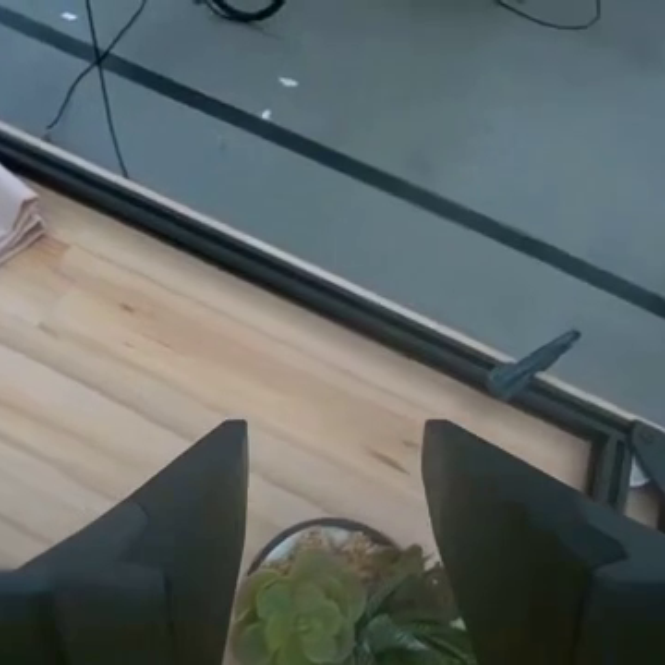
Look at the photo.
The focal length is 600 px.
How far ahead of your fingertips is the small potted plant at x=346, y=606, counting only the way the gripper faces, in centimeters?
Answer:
Ignoring sideways offset, the small potted plant at x=346, y=606 is ahead of the fingertips along the gripper's pointing direction by 12.6 cm.
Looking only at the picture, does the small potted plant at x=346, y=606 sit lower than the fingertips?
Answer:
Yes.
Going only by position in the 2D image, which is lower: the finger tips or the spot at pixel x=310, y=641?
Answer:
In the 2D image, the spot at pixel x=310, y=641 appears lower than the finger tips.
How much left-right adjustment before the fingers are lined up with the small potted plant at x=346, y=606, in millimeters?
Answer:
To line the gripper up with the small potted plant at x=346, y=606, it needs to move 17 mm right.
